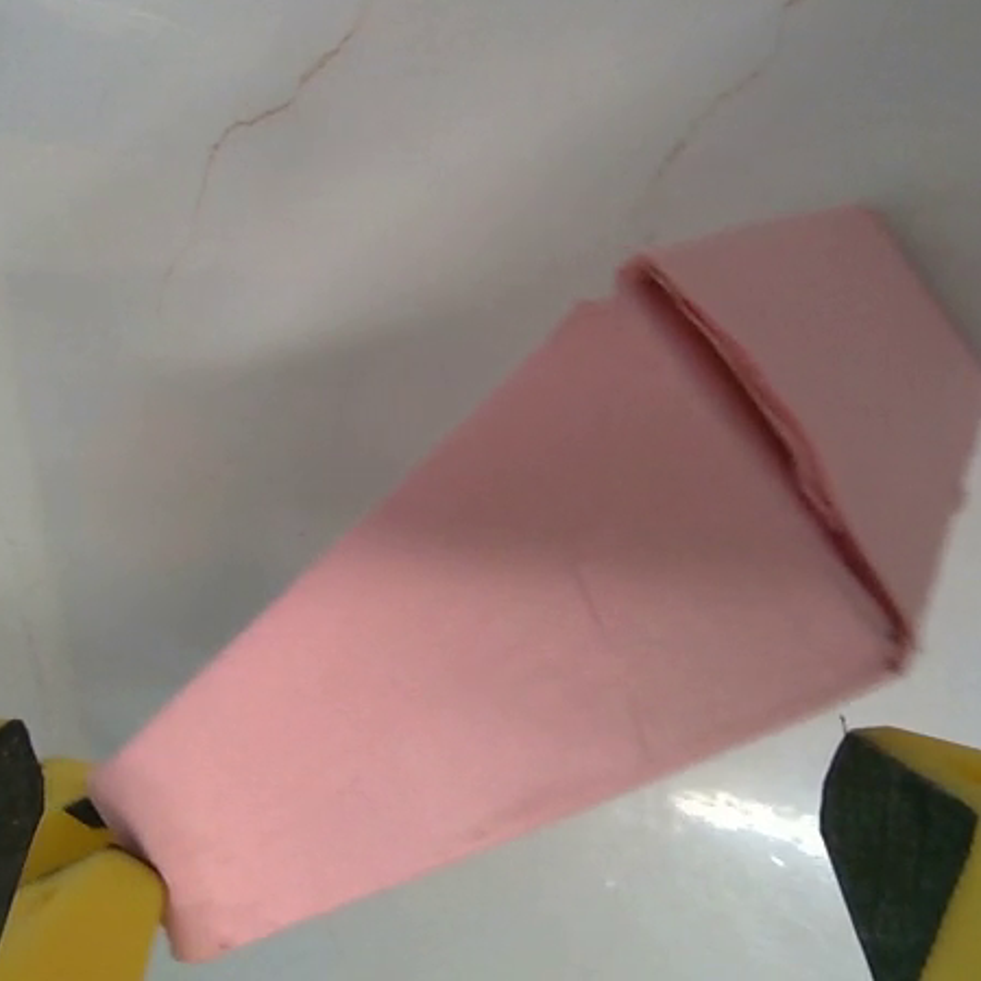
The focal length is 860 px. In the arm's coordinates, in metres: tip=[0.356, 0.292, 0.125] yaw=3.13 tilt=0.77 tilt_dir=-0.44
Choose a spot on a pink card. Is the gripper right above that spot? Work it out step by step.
Pink card: at (672, 543)
Where the gripper would land: (483, 733)
Offset right in the picture ~ 0.023 m
Offset up in the picture ~ 0.027 m
Picture right, in the arm's axes = (cos(yaw), sin(yaw)) = (cos(3.13), sin(3.13)) = (-1.000, 0.012)
Picture up, in the arm's axes = (-sin(yaw), cos(yaw)) = (-0.012, -1.000)
Move = offset right * picture right + offset up * picture up = 0.023 * (-1.000, 0.012) + 0.027 * (-0.012, -1.000) = (-0.023, -0.027) m
Goal = tip + move = (0.356, 0.292) + (-0.023, -0.027) = (0.333, 0.265) m
Distance to move = sqrt((-0.023)**2 + (-0.027)**2) = 0.035 m
Lined up (within 0.02 m)? 0.035 >= 0.02, so no
